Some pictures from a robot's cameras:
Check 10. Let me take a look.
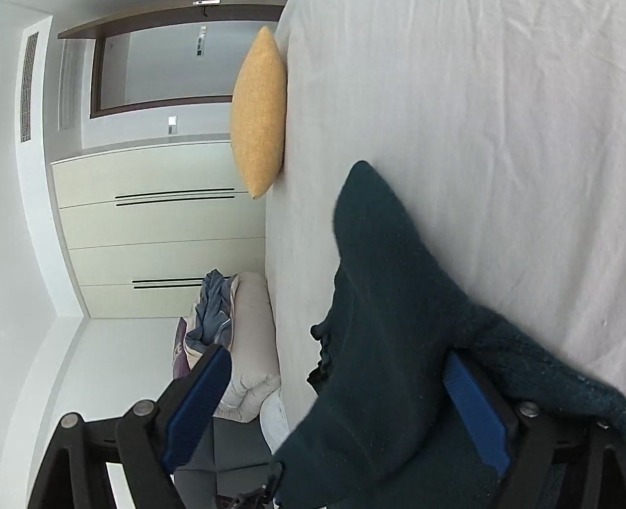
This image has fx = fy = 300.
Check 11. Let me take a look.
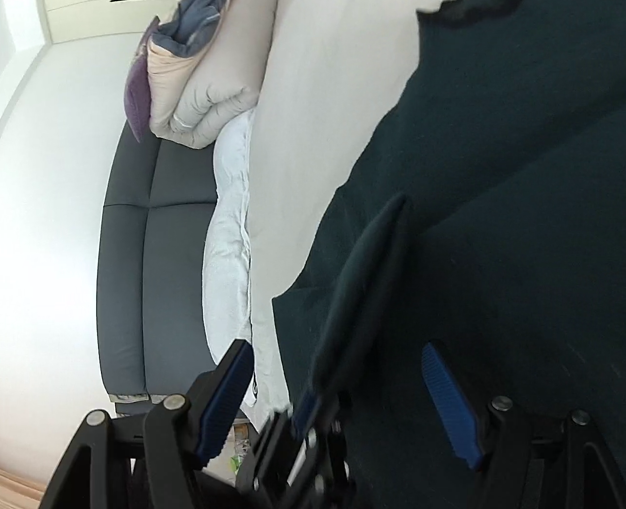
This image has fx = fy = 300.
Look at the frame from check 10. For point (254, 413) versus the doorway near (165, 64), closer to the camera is point (254, 413).
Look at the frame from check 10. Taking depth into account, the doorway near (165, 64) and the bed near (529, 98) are 4.16 metres apart.
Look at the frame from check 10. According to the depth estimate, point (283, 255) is 0.82 metres from the camera.
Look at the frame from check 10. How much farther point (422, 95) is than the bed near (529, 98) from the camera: 0.06 metres.
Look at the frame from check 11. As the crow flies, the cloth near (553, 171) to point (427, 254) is 0.07 metres.
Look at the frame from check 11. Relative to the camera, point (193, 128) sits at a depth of 1.19 metres.
